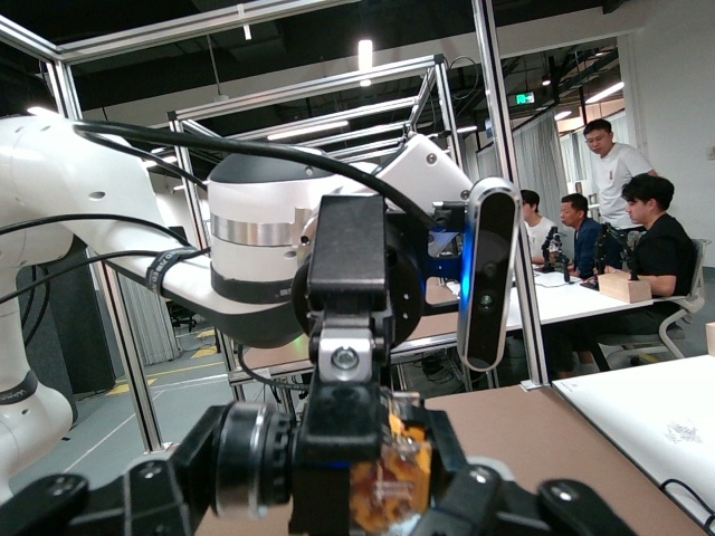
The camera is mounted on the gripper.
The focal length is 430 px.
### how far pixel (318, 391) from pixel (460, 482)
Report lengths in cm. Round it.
The direct distance between pixel (318, 391) and pixel (460, 482) works out to 5 cm.

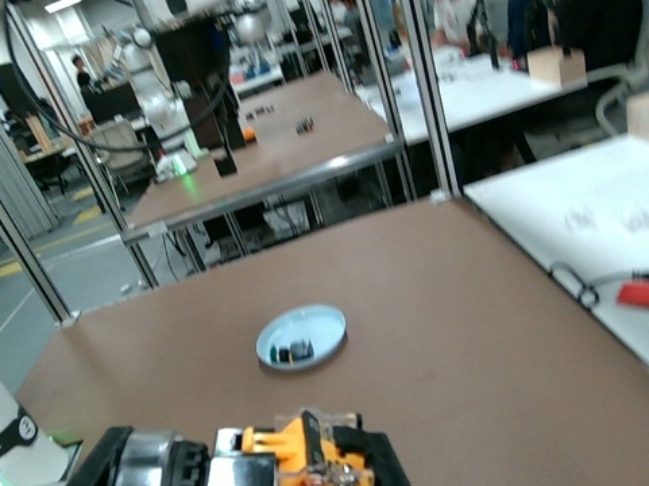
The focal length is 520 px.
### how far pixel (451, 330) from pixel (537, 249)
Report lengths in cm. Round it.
The direct distance between pixel (451, 330) and pixel (537, 249) works out to 30 cm.

